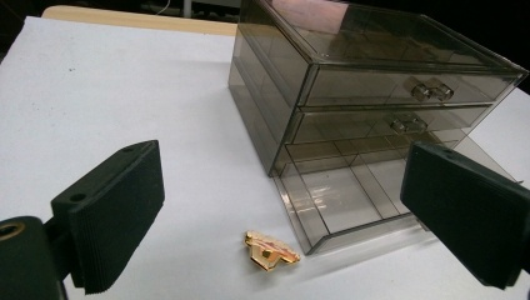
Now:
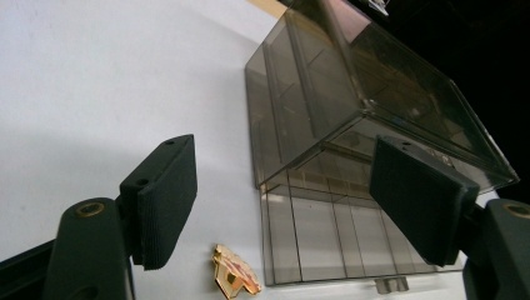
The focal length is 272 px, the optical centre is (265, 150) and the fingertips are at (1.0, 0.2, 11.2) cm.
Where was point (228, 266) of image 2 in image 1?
[261, 245]
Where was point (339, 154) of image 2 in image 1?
[329, 113]
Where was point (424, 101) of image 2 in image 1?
[403, 44]
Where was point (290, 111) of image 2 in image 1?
[268, 97]
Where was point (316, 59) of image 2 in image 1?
[272, 48]
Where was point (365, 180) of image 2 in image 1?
[371, 131]
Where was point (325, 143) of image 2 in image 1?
[303, 107]
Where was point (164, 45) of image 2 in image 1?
[154, 94]
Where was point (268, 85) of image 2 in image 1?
[248, 89]
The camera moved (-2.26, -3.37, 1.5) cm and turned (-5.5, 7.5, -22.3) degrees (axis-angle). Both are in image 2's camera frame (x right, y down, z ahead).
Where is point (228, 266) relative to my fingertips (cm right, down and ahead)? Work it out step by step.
Same point in image 1: (261, 245)
Lens distortion: small
Corrected for the turn = (261, 245) rotated by (5.5, -7.5, 22.3) degrees = (196, 203)
Parallax in y = 203 - 266 = -63 px
Pixels from centre = 203 - 150 = 53 px
Depth = (focal length × move down - pixels from centre × move ahead) / parallax = (272 × (-3.37) - 53 × 1.5) / (-63) = (-916.64 - 79.5) / (-63) = -996.14 / (-63) = 15.8 cm
Right of the camera = (x - centre x) × depth / focal length = (228 - 265) × 15.8 / 272 = -2.1 cm
Down from the camera = (y - centre y) × depth / focal length = (266 - 150) × 15.8 / 272 = 6.7 cm
From the fingertips = (right, down, depth) - fingertips = (-2.1, 6.7, 15.8) - (1.0, 0.2, 11.2) = (-3.1, 6.5, 4.6) cm
If I closed now, would that point be between the fingertips? no
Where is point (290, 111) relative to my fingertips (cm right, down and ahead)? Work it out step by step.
Same point in image 1: (268, 97)
Lens distortion: small
Corrected for the turn = (268, 97) rotated by (5.5, -7.5, 22.3) degrees = (258, 68)
Parallax in y = 68 - 111 = -43 px
Pixels from centre = 68 - 150 = -82 px
Depth = (focal length × move down - pixels from centre × move ahead) / parallax = (272 × (-3.37) - (-82) × 1.5) / (-43) = (-916.64 - (-123)) / (-43) = -793.64 / (-43) = 18.5 cm
Right of the camera = (x - centre x) × depth / focal length = (290 - 265) × 18.5 / 272 = 1.7 cm
Down from the camera = (y - centre y) × depth / focal length = (111 - 150) × 18.5 / 272 = -2.7 cm
From the fingertips = (right, down, depth) - fingertips = (1.7, -2.7, 18.5) - (1.0, 0.2, 11.2) = (0.7, -2.9, 7.3) cm
If I closed now, would that point be between the fingertips? no
